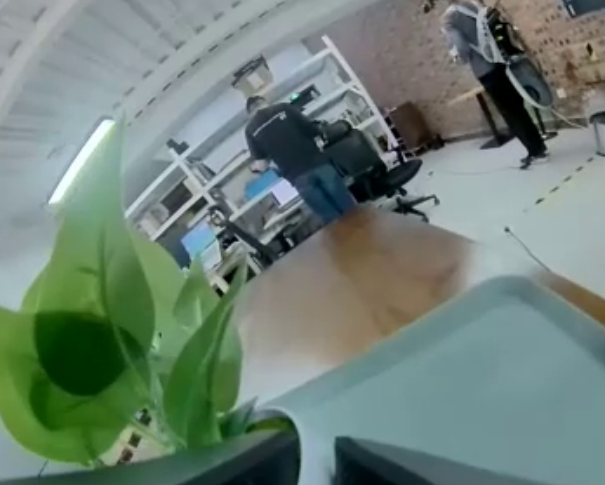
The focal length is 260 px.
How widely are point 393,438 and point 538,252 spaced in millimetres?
1490

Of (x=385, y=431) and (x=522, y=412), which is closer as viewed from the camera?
(x=522, y=412)

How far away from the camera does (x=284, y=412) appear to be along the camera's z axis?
0.229 metres

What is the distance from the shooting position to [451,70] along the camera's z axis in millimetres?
3281

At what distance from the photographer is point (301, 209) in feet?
9.003

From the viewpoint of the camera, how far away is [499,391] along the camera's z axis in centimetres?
12.7

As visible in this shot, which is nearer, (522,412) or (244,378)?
(522,412)

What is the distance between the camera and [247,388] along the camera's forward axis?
318 mm

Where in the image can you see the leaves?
(108, 332)

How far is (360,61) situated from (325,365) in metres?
6.767

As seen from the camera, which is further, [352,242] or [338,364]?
[352,242]

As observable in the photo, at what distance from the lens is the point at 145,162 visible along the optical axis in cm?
346.5

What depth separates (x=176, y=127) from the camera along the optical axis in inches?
130.49

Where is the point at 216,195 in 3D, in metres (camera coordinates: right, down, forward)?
(-0.981, -0.553, 2.990)

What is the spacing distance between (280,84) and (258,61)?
34.5cm

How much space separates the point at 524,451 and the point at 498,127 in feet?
13.566

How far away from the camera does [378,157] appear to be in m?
2.547

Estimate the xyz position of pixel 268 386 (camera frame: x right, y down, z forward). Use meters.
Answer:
(-0.045, 0.180, 0.295)
